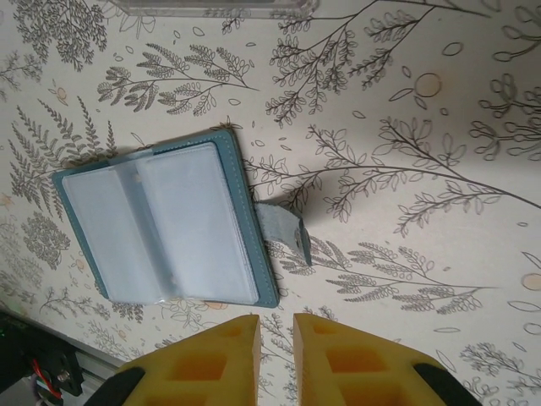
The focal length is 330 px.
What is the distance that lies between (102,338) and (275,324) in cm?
20.5

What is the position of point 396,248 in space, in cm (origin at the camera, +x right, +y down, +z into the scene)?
(5.7, 2.1, 15.2)

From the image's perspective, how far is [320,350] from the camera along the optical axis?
0.226ft

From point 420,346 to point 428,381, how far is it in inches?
4.88

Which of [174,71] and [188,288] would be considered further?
[188,288]

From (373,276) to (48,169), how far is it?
0.250 m

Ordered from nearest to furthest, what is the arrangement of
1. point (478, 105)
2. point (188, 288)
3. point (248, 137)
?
1. point (478, 105)
2. point (248, 137)
3. point (188, 288)

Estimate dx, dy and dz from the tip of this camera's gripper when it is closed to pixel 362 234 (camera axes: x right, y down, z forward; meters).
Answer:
(0.041, -0.020, 0.064)

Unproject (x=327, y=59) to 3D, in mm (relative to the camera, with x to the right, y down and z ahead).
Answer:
(23, -59, 137)

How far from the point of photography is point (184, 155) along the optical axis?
7.06 inches

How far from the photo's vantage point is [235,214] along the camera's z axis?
178 mm

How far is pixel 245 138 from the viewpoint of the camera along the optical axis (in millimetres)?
167

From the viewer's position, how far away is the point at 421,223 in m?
0.143

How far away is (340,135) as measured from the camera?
146 mm

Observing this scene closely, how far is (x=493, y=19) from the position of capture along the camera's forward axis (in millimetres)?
109

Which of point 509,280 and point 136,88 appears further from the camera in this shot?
point 136,88

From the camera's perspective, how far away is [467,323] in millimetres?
150

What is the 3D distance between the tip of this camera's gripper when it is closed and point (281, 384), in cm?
15.4

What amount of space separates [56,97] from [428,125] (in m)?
0.230

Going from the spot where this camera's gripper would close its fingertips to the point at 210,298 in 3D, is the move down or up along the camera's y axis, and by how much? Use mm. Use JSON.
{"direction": "down", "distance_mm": 25}

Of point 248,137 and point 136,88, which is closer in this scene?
point 248,137

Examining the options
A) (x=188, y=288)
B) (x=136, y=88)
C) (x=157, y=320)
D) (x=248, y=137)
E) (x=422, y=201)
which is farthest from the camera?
(x=157, y=320)

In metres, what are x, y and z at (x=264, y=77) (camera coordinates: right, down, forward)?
(-0.004, -0.058, 0.151)

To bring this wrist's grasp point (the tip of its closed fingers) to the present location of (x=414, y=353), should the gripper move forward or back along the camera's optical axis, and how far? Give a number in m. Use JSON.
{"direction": "back", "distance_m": 0.026}

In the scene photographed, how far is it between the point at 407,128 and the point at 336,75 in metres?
0.036

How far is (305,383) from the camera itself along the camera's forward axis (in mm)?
64

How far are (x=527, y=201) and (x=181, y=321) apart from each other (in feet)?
0.737
